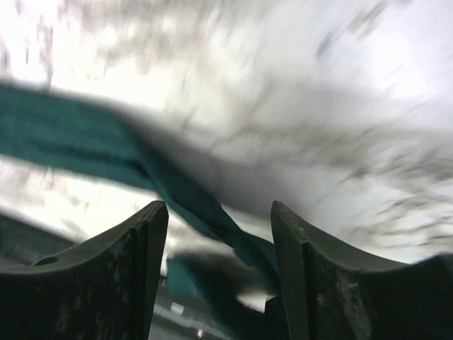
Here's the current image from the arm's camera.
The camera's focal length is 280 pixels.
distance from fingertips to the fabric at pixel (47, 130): 6.5 inches.
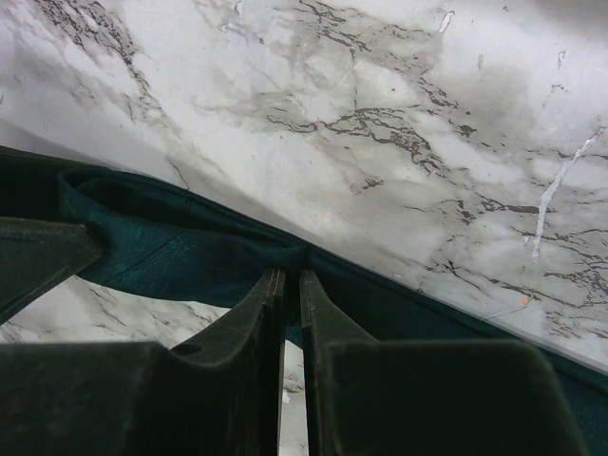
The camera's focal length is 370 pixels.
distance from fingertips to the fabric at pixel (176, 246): 1.8 inches.
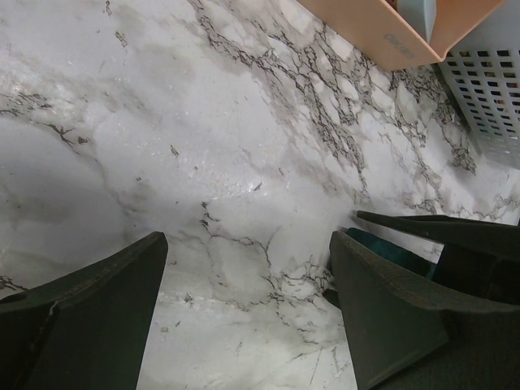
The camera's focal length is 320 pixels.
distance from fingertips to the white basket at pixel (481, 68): 9.1 inches.
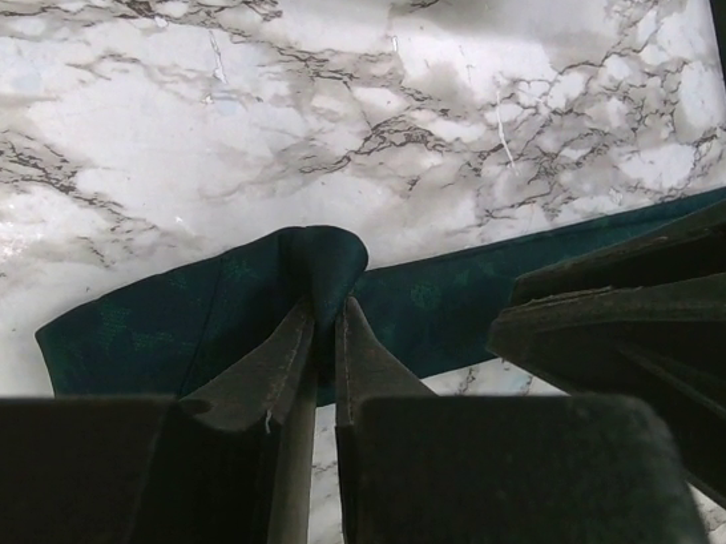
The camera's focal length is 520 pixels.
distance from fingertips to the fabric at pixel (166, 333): 1.9 inches.
